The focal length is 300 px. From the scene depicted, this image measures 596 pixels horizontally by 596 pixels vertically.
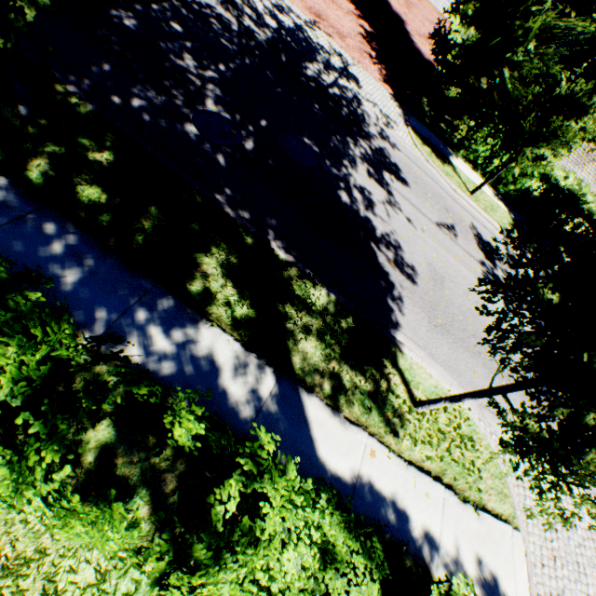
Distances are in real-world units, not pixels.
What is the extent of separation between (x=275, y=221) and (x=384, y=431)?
175 inches

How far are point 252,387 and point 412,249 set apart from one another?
617cm

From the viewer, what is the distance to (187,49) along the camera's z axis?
7.53 meters

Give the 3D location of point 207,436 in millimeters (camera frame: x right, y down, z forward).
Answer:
(-909, 1385, 2984)

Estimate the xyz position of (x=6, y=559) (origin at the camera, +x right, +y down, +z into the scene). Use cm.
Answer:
(-252, 226, 258)

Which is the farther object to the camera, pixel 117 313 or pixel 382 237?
pixel 382 237

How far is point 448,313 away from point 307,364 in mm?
4722

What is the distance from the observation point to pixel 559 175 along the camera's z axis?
15234 mm

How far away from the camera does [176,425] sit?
8.41 ft

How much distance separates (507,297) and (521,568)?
16.2ft

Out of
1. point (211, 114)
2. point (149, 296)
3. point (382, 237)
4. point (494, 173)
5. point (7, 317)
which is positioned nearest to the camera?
point (7, 317)

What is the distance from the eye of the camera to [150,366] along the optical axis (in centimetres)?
375

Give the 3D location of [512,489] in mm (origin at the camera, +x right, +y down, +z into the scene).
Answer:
(4156, 3705, 5770)

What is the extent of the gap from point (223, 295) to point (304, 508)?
303 cm

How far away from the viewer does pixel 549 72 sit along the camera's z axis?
10.7m

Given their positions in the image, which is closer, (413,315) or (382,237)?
(413,315)

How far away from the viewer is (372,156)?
975 centimetres

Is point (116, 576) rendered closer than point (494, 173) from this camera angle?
Yes

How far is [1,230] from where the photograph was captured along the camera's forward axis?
3656 millimetres

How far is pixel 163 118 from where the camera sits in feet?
19.7

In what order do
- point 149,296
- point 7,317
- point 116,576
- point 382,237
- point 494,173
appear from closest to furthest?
1. point 7,317
2. point 116,576
3. point 149,296
4. point 382,237
5. point 494,173

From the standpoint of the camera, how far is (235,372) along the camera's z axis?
423 centimetres

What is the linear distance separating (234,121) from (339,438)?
282 inches
